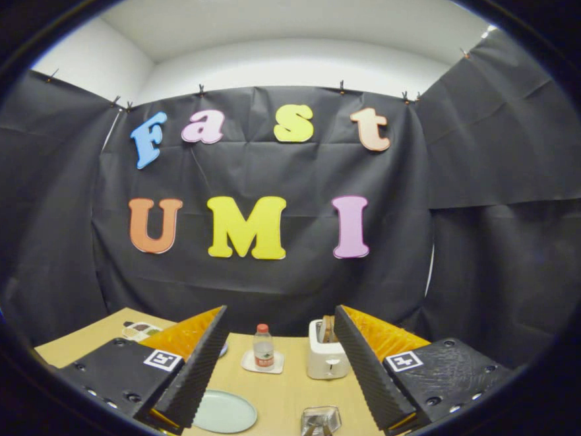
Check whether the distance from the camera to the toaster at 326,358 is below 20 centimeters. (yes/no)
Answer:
No.
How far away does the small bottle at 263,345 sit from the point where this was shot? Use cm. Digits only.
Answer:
47.9
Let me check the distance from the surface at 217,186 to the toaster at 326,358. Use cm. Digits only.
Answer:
86.9
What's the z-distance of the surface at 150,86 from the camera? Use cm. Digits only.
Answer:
100.5
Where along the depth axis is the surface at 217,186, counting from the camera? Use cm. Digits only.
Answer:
91.4
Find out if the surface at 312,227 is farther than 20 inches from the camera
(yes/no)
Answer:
Yes.
